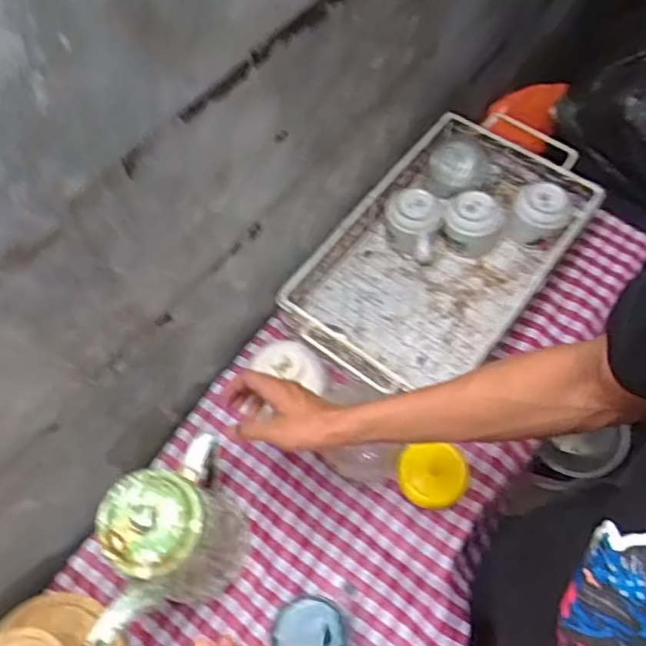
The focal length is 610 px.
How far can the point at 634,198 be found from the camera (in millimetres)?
871

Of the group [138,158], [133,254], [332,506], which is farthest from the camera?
[332,506]

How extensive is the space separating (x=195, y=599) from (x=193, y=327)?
0.31 metres

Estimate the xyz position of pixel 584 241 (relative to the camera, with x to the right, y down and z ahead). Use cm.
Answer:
(37.9, -11.9, 87.7)

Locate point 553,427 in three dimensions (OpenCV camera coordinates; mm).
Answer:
(195, 89, 512)

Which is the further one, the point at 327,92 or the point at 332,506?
the point at 332,506

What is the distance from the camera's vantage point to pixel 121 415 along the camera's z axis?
0.67m

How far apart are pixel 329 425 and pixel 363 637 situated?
0.936 feet

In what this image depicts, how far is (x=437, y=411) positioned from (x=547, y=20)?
104.4cm

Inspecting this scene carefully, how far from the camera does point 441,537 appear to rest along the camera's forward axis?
696 mm

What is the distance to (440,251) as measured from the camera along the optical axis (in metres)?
0.88

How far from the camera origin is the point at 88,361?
565mm

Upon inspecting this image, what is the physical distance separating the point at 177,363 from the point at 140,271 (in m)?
0.18

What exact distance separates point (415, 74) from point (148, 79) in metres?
0.48

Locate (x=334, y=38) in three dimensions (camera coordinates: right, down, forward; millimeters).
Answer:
(11, -286, 607)

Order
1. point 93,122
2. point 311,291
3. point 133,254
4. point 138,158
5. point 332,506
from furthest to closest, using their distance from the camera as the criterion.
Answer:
point 311,291 → point 332,506 → point 133,254 → point 138,158 → point 93,122

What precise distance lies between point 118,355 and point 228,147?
231mm

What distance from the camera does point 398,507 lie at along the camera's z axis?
718mm

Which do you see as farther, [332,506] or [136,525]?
[332,506]

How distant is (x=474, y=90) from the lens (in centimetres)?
115.5

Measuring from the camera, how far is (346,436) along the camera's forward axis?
56.7 centimetres

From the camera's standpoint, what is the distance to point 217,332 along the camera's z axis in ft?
2.49

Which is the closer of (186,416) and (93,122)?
(93,122)
